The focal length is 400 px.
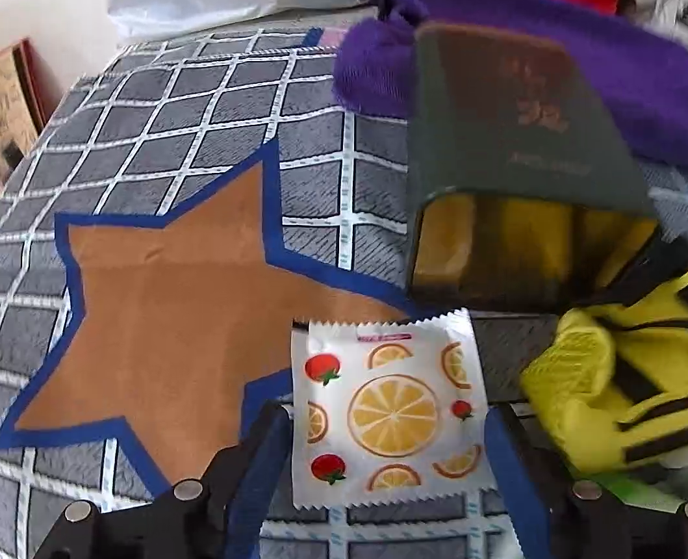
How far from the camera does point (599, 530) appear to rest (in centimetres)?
5.2

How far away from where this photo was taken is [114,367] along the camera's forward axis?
13.6 centimetres

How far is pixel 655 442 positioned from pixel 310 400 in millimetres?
104

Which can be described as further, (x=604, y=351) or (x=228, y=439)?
(x=228, y=439)

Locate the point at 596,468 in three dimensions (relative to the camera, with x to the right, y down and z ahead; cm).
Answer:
(5.9, 4.5, 7.4)

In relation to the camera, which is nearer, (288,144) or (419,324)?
(419,324)

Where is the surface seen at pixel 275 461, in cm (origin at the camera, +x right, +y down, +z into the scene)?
(-1.9, 4.8, 9.8)

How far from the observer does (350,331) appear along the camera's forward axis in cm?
14.1

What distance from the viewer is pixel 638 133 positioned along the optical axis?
0.18 metres

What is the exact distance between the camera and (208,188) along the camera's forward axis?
18.1 centimetres

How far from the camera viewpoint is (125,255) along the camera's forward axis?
6.37 inches

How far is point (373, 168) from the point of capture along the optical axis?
0.18 meters

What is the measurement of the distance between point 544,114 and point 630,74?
0.888 feet

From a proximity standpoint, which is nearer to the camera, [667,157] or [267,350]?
[267,350]

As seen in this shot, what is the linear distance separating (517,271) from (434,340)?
0.125 ft

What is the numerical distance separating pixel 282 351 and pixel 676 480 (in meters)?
0.14

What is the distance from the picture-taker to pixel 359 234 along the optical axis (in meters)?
0.16

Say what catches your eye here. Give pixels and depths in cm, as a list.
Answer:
- brown star [167, 314]: 14.6 cm
